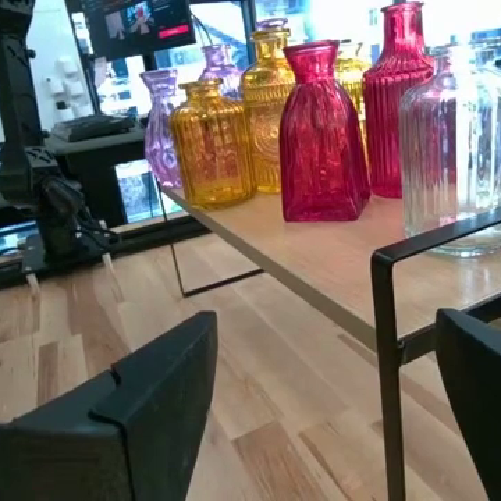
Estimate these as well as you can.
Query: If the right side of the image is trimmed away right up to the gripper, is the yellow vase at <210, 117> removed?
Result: no
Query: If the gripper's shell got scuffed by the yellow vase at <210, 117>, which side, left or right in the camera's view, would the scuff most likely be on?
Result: left
